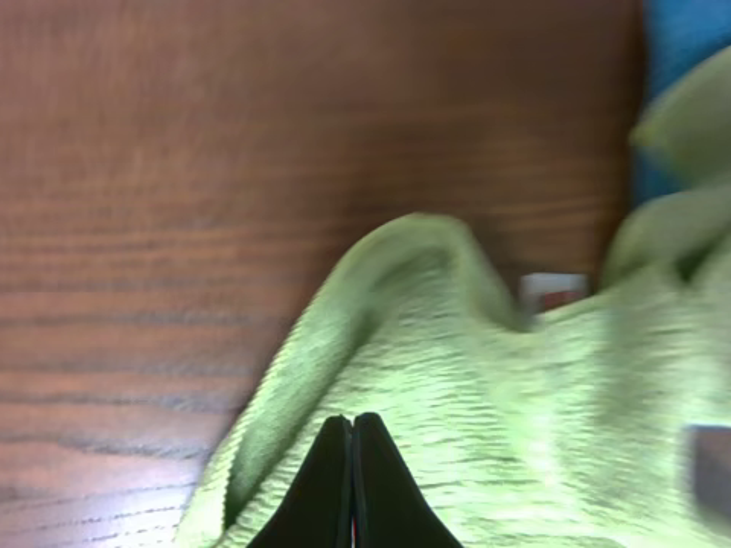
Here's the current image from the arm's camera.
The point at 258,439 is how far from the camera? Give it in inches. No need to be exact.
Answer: roughly 7 inches
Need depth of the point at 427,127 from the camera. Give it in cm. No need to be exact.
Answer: roughly 19 centimetres
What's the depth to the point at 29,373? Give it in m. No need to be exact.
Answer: roughly 0.17 metres
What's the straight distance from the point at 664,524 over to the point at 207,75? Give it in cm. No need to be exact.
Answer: roughly 22 centimetres
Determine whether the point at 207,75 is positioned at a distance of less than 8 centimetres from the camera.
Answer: no
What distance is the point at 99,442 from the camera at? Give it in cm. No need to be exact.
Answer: roughly 17 centimetres
